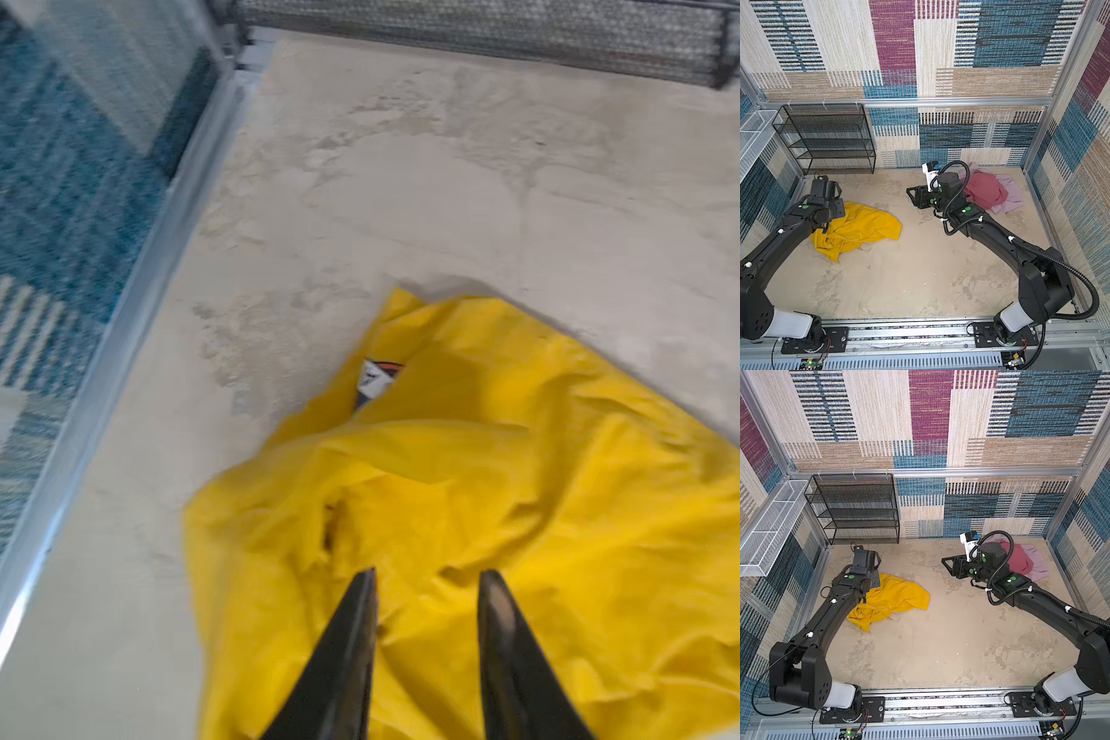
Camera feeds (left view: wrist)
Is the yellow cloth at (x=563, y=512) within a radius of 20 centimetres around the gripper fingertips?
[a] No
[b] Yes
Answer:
[b] Yes
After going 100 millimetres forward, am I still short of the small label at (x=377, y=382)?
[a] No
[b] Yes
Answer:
[b] Yes
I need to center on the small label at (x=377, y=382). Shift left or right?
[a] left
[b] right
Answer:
[a] left
